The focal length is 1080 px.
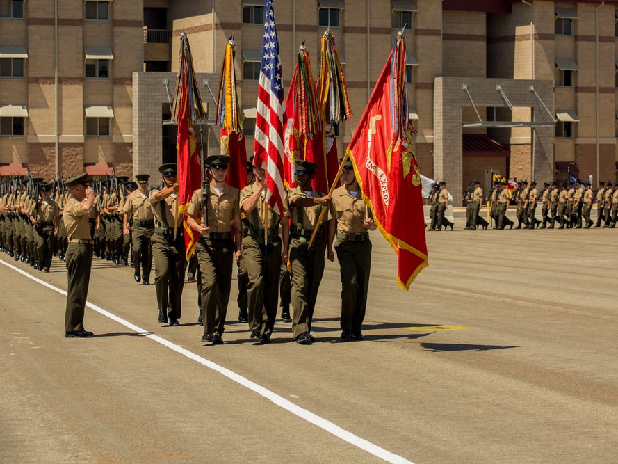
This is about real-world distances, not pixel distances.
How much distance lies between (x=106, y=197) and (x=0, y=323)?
12720mm

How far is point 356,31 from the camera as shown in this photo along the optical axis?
64.8 metres

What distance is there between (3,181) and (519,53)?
42154 mm

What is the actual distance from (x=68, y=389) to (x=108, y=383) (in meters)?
0.40

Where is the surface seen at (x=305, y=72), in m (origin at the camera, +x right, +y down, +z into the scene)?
(-0.05, -2.15, 14.62)

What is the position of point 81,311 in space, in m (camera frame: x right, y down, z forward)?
(-2.65, 0.92, 12.65)

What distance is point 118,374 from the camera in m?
10.1

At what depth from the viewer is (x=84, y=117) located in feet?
204

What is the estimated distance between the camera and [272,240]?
12.2m

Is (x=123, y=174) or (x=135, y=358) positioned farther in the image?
(x=123, y=174)

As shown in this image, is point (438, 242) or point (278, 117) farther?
point (438, 242)

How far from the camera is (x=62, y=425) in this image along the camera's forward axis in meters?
7.96

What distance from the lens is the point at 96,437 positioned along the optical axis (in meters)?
7.57

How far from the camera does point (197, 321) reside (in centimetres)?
1406

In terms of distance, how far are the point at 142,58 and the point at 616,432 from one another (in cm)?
5733

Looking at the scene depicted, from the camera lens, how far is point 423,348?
11.5 m

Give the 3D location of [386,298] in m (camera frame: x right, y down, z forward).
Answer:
(1.20, 1.03, 16.74)

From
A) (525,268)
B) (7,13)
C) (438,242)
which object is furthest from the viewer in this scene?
(7,13)

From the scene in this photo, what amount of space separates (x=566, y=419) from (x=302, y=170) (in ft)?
16.5

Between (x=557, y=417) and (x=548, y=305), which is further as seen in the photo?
(x=548, y=305)

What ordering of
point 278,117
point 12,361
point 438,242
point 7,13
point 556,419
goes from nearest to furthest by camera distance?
point 556,419
point 12,361
point 278,117
point 438,242
point 7,13

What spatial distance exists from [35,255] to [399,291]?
33.8ft

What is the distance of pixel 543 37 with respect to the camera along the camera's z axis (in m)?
69.2
